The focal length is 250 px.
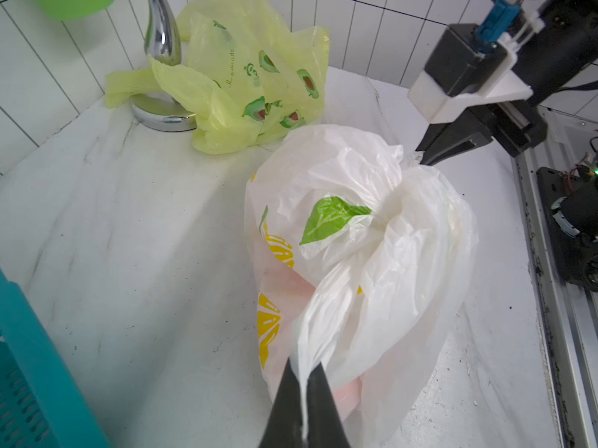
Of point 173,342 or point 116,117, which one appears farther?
point 116,117

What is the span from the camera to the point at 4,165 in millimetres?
336

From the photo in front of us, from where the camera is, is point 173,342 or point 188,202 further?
point 188,202

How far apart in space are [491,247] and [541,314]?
88 mm

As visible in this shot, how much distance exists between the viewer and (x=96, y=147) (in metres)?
0.37

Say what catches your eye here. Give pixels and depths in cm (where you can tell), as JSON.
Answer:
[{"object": "yellow-green bag", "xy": [250, 78], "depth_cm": 35.5}, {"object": "white bag", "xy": [363, 248]}]

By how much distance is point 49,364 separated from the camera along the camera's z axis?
0.475 ft

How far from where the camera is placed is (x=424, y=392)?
24.5cm

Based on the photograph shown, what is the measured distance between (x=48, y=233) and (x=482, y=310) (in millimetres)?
513

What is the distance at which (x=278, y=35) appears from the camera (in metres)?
0.38

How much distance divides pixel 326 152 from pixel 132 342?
9.80 inches

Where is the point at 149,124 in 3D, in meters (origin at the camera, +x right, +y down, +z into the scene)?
(-0.231, -0.145, 0.390)

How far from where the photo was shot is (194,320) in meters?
0.26

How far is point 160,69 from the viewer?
1.011 feet

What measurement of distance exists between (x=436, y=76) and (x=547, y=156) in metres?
0.44

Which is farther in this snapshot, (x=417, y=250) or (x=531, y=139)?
(x=531, y=139)

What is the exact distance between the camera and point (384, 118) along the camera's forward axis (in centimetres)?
45.7

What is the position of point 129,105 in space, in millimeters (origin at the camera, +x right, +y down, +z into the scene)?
(-280, -184, 417)
